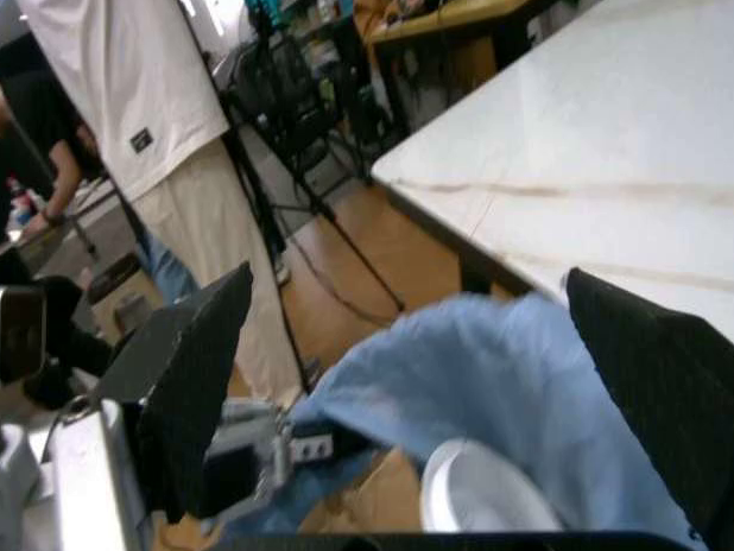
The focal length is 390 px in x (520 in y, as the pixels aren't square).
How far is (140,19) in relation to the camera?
34.41 inches

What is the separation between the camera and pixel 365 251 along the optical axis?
2.09m

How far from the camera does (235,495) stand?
21.7cm

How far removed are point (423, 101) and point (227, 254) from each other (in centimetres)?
123.7

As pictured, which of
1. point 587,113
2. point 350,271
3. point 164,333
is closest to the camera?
point 164,333

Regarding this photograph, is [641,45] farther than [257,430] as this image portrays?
Yes

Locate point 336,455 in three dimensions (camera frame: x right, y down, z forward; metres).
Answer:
(-0.019, 0.087, 0.248)

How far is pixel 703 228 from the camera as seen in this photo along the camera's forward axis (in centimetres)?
23.6

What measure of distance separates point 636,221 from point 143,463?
12.06 inches

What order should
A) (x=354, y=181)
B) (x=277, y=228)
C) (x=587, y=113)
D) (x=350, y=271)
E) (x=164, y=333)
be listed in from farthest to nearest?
(x=354, y=181)
(x=350, y=271)
(x=277, y=228)
(x=587, y=113)
(x=164, y=333)

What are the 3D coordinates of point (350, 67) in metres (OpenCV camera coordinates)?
(-0.084, -0.821, 2.014)

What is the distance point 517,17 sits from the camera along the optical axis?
3.572 feet

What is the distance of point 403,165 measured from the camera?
20.33 inches

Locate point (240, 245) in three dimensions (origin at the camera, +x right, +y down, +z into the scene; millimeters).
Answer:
(-357, -64, 1088)

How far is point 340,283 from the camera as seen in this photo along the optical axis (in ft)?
6.46

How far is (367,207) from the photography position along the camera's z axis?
7.969 ft

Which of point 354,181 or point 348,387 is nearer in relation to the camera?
point 348,387

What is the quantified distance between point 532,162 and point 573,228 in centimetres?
10.7

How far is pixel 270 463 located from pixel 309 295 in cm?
181.9

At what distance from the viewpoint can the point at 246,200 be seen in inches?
44.01

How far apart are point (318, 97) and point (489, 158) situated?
277.8 centimetres

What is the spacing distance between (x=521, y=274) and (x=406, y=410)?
121mm
